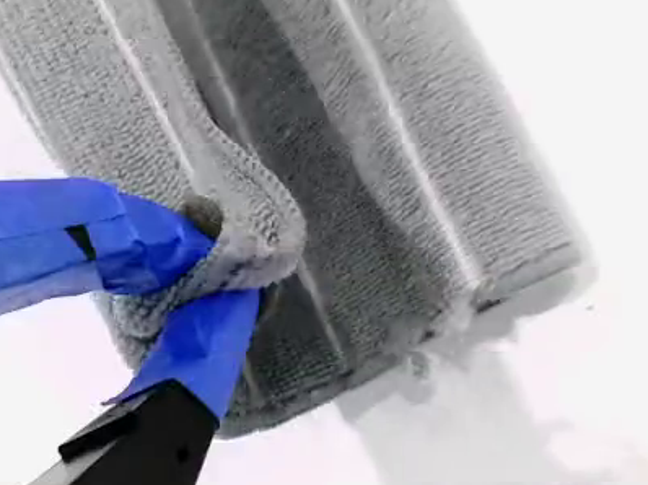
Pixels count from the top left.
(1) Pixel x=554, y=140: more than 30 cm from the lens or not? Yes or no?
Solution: no
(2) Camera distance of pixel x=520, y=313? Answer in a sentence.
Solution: The depth is 17.7 cm.
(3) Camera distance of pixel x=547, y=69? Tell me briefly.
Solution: 16.6 cm.
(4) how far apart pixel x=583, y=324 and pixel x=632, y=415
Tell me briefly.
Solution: Best guess: 2.3 cm.
